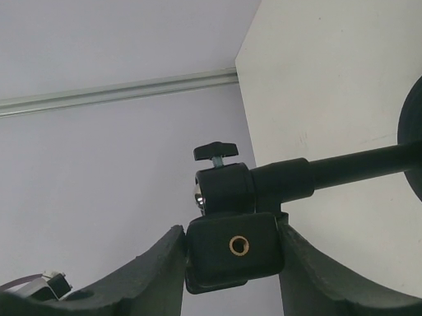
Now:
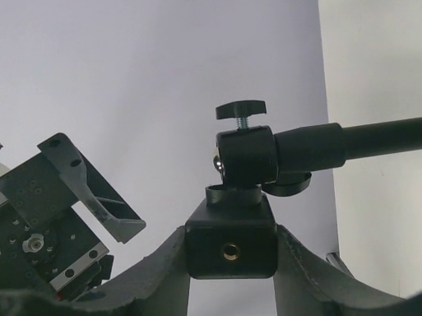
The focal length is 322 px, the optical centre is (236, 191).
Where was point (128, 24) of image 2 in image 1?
[124, 191]
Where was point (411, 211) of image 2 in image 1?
out of view
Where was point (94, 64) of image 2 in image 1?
[95, 219]
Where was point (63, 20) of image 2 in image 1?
[76, 189]
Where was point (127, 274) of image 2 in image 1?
on the gripper
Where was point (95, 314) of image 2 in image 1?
on the gripper
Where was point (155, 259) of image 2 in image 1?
on the gripper
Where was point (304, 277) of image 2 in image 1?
on the gripper
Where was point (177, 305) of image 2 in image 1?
on the gripper
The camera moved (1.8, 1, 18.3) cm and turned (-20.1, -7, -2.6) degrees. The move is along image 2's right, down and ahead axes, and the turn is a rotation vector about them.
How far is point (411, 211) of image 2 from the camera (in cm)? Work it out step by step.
In image 1: out of view, so can't triangulate
Estimated depth ≈ 32.5 cm
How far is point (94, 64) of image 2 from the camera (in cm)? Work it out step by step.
In image 1: (95, 219)
Lens distortion: small
With the camera's turn undone = (95, 219) rotated by (20.1, 7, 2.6) degrees = (138, 100)
Parallax in x = 138 - 94 = 44 px
Pixels from centre = 138 - 236 = -98 px
Depth = (focal length * move right - pixels from centre * move ahead) / parallax = (322 * 1.8 - (-98) * 18.3) / 44 = (579.6 - (-1793.4)) / 44 = 2373 / 44 = 53.9 cm
